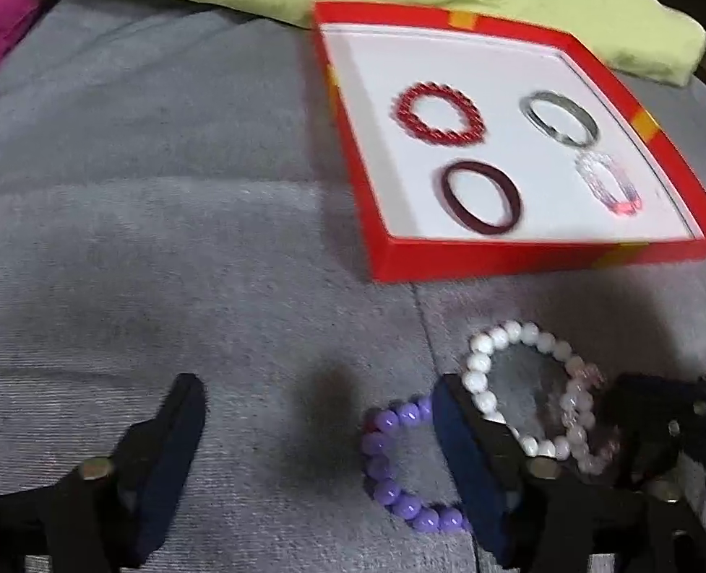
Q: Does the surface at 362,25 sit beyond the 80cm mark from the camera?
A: No.
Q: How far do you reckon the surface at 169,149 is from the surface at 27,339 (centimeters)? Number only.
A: 13.4
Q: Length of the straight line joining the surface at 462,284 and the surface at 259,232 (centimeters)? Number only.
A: 10.0
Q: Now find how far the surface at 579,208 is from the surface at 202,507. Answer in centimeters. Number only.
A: 25.4
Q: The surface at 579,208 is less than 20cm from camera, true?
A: No.
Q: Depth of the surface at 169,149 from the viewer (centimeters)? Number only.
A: 23.1
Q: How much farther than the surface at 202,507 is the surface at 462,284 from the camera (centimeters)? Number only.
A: 7.0
